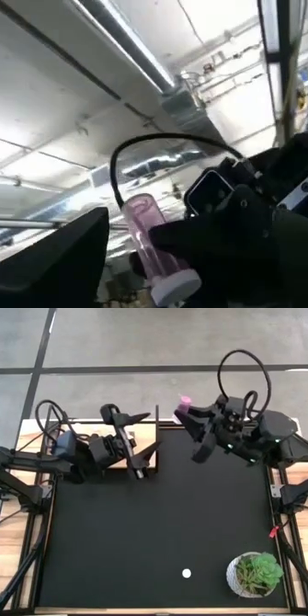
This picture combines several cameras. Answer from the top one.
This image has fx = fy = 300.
How far in front of the tool tip does the white cap @ (168, 289) sit along the approach axis, ignoring sideways offset in m?
=> Still 0.021 m.
Up or down, going by the wrist camera, to point the end effector at the white cap @ (168, 289)?
=> Head down to aim at the white cap @ (168, 289).
how far left-right is the white cap @ (168, 289) relative to the hand
(in m)
=> 0.008 m to the left, more or less.
